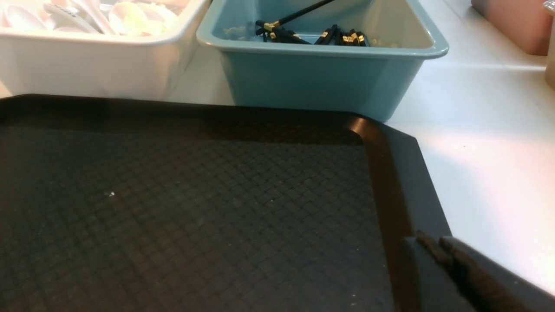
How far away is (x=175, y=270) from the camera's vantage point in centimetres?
25.8

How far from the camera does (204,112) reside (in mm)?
401

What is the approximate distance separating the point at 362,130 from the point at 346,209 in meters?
0.11

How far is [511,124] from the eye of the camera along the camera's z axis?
41.2cm

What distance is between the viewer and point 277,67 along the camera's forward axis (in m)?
0.36

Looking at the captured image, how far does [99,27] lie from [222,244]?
0.35m

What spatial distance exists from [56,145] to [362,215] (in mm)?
285

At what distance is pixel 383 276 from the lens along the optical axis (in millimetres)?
255

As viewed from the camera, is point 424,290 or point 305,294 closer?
point 424,290

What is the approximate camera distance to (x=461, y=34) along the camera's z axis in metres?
0.63

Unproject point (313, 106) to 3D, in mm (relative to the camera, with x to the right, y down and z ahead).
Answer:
(28, -59, 407)

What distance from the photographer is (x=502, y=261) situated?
27.2 cm

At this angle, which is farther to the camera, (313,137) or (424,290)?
(313,137)

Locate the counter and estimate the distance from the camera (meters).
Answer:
(476,130), 0.403 meters

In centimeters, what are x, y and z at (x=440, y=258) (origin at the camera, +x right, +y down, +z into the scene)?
(3.8, 2.3, 9.6)

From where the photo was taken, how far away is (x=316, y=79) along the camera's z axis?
37.1cm

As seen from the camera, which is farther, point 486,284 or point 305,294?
point 305,294

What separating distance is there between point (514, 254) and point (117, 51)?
14.44 inches
